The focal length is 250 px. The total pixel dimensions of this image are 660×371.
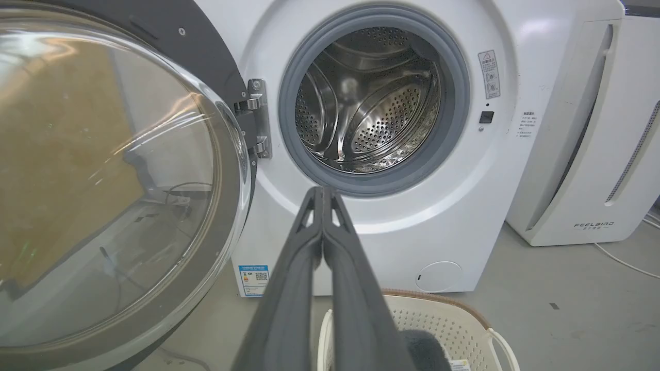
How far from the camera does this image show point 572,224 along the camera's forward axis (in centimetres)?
75.9

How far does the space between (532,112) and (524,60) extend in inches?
3.68

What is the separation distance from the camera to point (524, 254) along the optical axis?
791mm

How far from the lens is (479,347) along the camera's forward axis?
43.6 centimetres

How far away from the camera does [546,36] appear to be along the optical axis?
0.372 metres

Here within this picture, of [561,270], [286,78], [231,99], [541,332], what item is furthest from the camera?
[561,270]

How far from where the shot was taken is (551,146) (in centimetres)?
71.4

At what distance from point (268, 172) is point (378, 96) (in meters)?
0.436

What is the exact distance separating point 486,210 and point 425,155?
182 mm

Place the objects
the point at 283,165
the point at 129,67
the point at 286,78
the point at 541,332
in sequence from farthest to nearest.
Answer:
the point at 541,332, the point at 283,165, the point at 286,78, the point at 129,67

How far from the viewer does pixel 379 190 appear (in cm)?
51.6

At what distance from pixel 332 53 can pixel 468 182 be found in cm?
50.1

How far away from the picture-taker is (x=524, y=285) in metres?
0.689

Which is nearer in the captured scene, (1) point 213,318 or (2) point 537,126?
(2) point 537,126

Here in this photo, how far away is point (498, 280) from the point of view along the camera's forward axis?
2.324 feet

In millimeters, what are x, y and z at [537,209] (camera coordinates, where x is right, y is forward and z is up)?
(679, 784, -98)

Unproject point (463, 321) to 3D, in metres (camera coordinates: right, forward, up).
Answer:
(0.265, 0.473, -0.274)

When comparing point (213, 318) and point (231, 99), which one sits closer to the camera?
point (231, 99)

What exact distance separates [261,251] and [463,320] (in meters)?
0.434

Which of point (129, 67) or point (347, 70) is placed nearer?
point (129, 67)

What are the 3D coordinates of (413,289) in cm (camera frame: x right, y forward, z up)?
(22.2, 63.2, -28.1)

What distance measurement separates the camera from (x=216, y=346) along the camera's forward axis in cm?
55.7

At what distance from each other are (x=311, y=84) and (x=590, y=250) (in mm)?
1071
